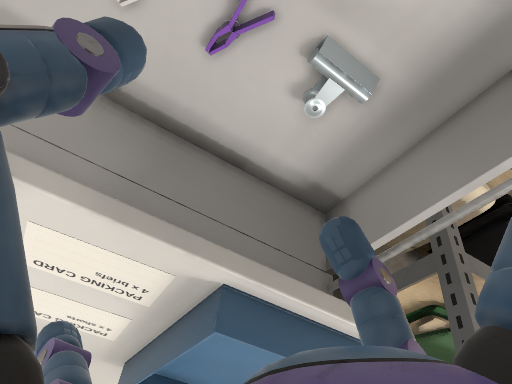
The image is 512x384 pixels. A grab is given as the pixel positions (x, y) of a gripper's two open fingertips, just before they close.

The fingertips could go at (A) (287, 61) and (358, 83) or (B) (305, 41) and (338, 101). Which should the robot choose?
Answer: B

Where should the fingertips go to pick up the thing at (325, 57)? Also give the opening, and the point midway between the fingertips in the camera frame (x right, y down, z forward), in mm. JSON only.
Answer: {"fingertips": [[301, 68], [375, 99]], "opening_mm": 88, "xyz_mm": [88, -114, 417]}

